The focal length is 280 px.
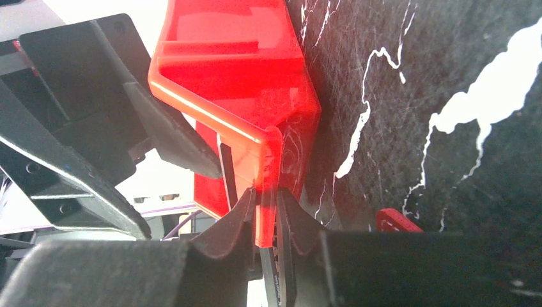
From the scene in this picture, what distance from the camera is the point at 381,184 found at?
96 millimetres

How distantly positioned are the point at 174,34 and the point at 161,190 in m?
0.701

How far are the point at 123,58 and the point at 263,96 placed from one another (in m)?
0.101

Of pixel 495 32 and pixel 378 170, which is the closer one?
pixel 495 32

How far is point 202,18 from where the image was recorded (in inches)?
6.39

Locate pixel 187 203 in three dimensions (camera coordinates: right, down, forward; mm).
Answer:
(-242, 134, 797)

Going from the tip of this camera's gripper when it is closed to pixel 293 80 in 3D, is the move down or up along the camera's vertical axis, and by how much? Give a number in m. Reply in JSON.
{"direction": "up", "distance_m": 0.057}

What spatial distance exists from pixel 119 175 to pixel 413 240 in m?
0.201

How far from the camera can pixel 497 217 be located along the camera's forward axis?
0.178 ft

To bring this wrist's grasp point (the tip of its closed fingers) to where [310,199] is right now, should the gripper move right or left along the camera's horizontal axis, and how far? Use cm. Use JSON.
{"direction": "right", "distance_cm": 2.9}

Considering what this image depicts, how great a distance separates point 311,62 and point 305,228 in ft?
0.346

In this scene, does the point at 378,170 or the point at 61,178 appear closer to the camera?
the point at 378,170

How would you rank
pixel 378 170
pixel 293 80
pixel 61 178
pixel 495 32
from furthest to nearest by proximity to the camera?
pixel 61 178, pixel 293 80, pixel 378 170, pixel 495 32

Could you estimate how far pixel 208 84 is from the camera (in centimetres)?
13.0

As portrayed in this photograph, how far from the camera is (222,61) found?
0.132m

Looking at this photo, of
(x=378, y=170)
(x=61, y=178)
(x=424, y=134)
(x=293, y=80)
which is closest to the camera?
(x=424, y=134)

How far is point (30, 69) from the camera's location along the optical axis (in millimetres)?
153

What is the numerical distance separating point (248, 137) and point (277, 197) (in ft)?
0.123

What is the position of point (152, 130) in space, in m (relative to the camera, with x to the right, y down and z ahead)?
(-0.077, -0.017, 0.179)

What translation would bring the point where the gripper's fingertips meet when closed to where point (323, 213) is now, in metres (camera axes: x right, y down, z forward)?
(0.033, 0.015, 0.017)

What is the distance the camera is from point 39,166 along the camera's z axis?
0.154 metres

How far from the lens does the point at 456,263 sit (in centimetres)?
3.1

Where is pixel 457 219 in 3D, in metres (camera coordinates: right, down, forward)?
(0.044, 0.015, 0.065)

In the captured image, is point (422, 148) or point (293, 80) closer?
point (422, 148)

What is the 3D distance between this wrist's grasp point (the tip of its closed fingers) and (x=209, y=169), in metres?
0.039

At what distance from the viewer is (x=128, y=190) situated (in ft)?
2.481

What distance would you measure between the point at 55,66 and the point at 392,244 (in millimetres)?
196
